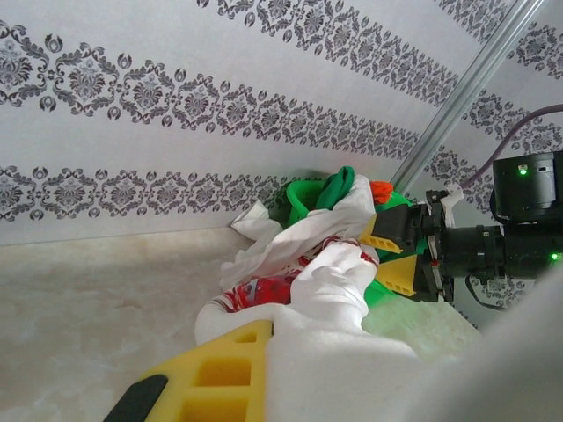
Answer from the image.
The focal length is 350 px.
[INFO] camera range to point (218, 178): 51.2 cm
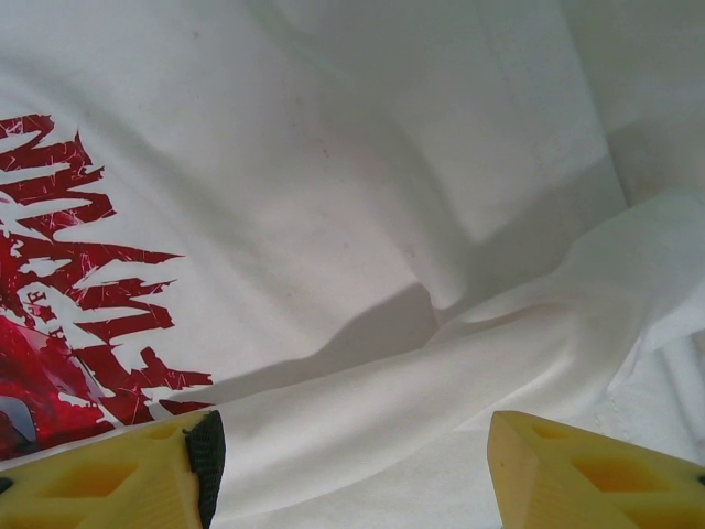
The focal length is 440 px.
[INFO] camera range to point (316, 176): 15.1 cm
